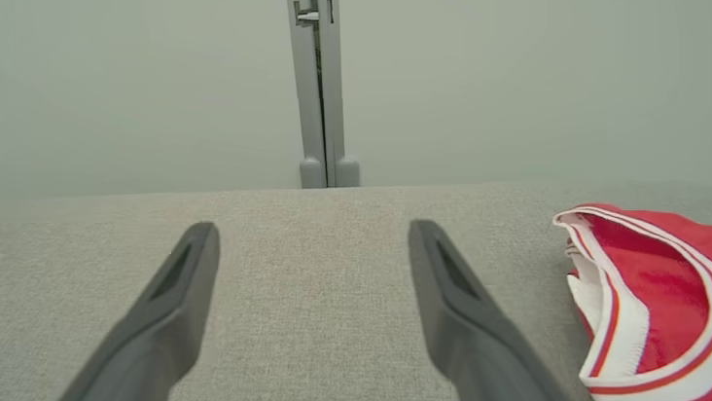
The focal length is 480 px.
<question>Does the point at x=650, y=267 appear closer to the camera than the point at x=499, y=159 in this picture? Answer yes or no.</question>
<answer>Yes.</answer>
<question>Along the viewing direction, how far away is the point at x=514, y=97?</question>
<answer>About 787 mm.</answer>
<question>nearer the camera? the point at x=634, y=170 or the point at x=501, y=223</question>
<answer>The point at x=501, y=223.</answer>
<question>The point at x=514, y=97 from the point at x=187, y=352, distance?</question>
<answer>About 779 mm.</answer>
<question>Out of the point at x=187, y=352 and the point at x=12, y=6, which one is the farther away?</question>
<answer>The point at x=12, y=6.</answer>
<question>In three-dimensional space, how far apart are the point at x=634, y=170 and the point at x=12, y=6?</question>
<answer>About 1056 mm.</answer>
